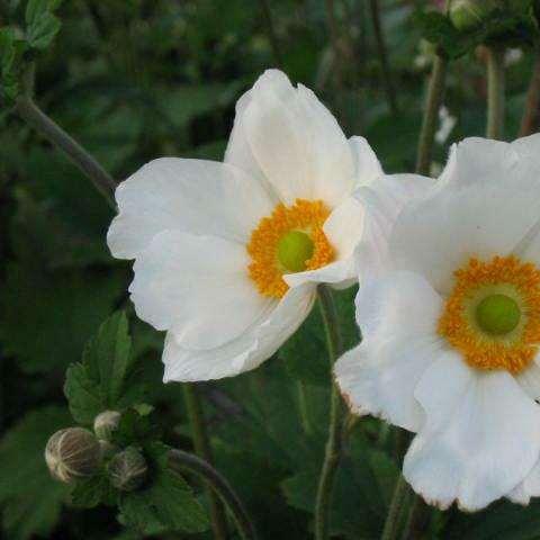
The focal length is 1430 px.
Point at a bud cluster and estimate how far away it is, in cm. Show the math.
Position in the image: (95, 453)
Opposite edges: (46, 444), (146, 466)
Size in pixels = √((146 - 46)² + (466 - 444)²) = 102 px
True size ≈ 2.1 cm
Depth = focal length × true size / size in pixels = 1430 × 2.1 / 102 = 29.4 cm
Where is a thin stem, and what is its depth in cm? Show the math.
Position in the image: (431, 113)
Opposite edges: (420, 173), (439, 51)
Size in pixels = √((439 - 420)² + (173 - 51)²) = 123 px
True size ≈ 3.1 cm
Depth = focal length × true size / size in pixels = 1430 × 3.1 / 123 = 36.0 cm
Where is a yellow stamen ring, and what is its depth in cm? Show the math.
Position in the image: (498, 314)
Opposite edges: (477, 367), (519, 260)
Size in pixels = √((519 - 477)² + (367 - 260)²) = 115 px
True size ≈ 2.4 cm
Depth = focal length × true size / size in pixels = 1430 × 2.4 / 115 = 29.8 cm
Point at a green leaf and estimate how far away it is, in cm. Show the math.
Position in the image: (105, 374)
Opposite edges: (86, 423), (126, 316)
Size in pixels = √((126 - 86)² + (423 - 316)²) = 114 px
True size ≈ 2.5 cm
Depth = focal length × true size / size in pixels = 1430 × 2.5 / 114 = 31.4 cm
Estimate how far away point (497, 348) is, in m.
0.294
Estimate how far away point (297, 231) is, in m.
0.308
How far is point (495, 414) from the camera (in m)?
0.279
